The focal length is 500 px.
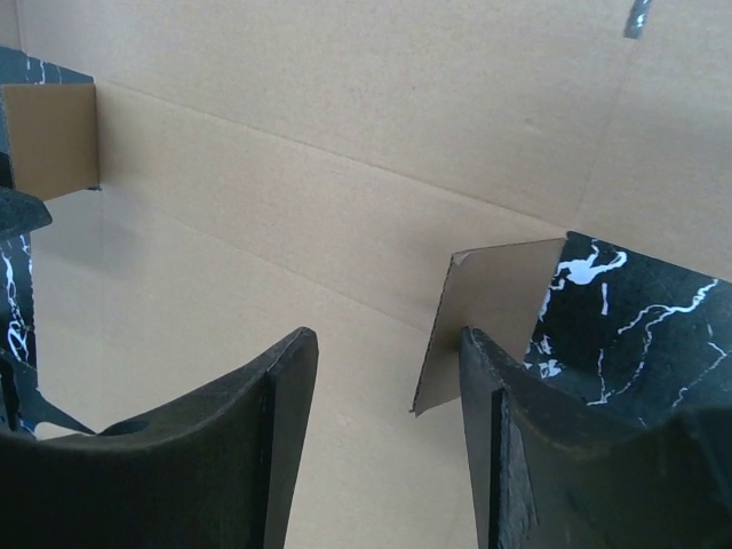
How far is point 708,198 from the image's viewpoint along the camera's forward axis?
0.14 metres

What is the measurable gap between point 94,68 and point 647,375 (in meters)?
0.30

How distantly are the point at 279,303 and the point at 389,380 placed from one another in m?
0.07

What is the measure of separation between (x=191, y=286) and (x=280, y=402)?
0.615ft

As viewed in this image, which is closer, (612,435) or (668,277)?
(612,435)

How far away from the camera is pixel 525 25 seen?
155 millimetres

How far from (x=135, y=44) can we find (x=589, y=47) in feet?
0.70

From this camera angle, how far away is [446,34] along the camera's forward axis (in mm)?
170

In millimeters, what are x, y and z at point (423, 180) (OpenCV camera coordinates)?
(22, -36, 188)

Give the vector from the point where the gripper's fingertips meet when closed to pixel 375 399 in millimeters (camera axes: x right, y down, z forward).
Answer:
(-1, 38, 78)

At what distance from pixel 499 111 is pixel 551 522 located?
14.0 cm

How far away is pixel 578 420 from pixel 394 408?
0.15 m

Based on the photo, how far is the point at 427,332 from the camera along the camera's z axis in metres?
0.20

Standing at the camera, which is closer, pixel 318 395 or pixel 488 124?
pixel 488 124

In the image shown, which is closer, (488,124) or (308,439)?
(488,124)

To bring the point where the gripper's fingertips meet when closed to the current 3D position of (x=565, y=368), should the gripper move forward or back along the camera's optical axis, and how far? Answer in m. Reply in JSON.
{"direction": "forward", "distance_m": 0.027}

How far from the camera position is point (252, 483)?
0.09 meters

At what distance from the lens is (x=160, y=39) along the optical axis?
244mm

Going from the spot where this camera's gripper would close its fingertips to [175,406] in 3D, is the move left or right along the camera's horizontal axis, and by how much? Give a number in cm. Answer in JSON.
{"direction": "left", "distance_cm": 3.9}

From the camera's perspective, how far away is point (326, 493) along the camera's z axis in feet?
0.86

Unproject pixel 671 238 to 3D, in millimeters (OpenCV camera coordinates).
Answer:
(96, -11, 147)

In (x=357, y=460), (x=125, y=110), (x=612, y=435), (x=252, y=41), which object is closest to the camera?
(x=612, y=435)

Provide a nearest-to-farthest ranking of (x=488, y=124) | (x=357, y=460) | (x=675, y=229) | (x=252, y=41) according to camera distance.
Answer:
(x=675, y=229)
(x=488, y=124)
(x=252, y=41)
(x=357, y=460)

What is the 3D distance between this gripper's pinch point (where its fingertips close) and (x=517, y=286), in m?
0.05

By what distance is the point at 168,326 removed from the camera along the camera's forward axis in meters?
0.30

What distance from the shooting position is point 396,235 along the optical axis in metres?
0.20

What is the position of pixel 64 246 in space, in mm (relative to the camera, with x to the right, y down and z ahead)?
(-192, -18, 334)
